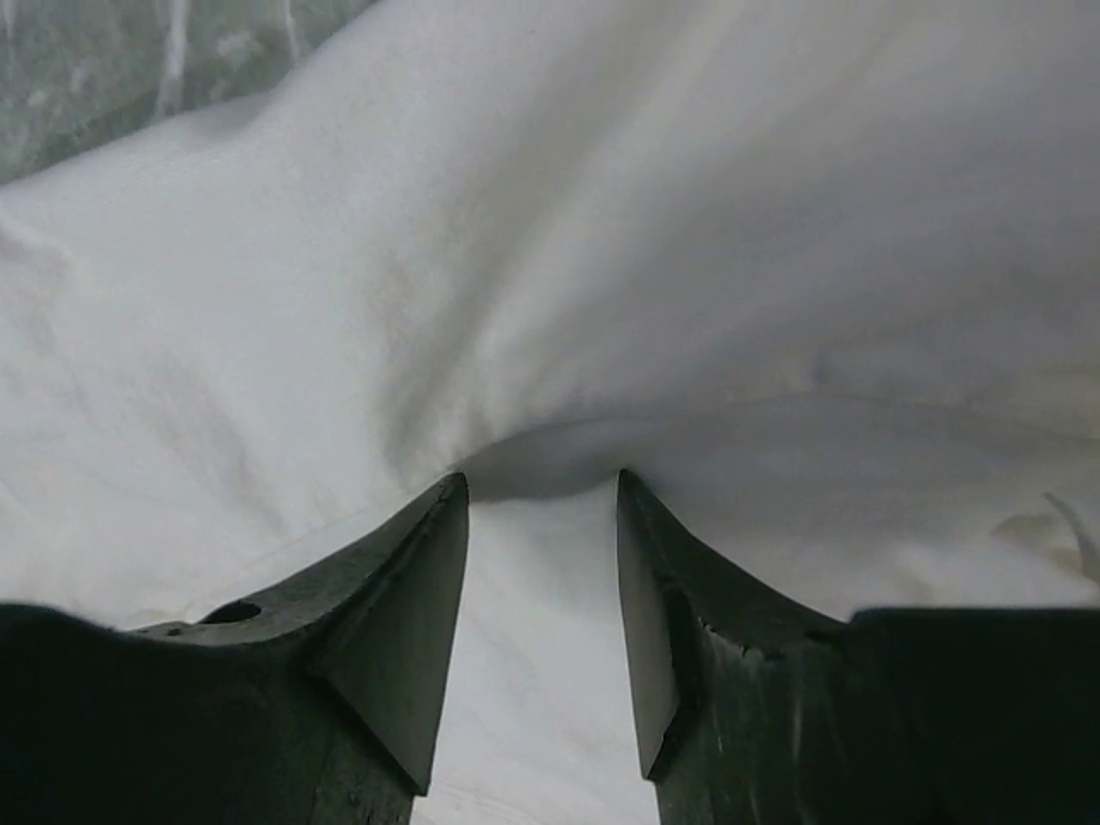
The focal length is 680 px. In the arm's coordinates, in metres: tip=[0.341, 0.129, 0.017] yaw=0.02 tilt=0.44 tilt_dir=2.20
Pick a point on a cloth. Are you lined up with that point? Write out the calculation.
Cloth: pixel (762, 256)
Where the gripper would land: (547, 476)
Offset right in the image ≈ 0.041 m
Offset up in the image ≈ 0.054 m
Image right, in the arm's axes = (cos(yaw), sin(yaw)) = (cos(0.02), sin(0.02)) = (1.000, 0.020)
Image up, in the arm's axes = (-sin(yaw), cos(yaw)) = (-0.020, 1.000)
Move = offset right × image right + offset up × image up = 0.041 × (1.000, 0.020) + 0.054 × (-0.020, 1.000) = (0.040, 0.055) m
New position = tip + move = (0.341, 0.129) + (0.040, 0.055) = (0.381, 0.184) m
Distance to move = √(0.040² + 0.055²) = 0.068 m
Lined up (within 0.02 m)? 0.068 ≥ 0.02, so no
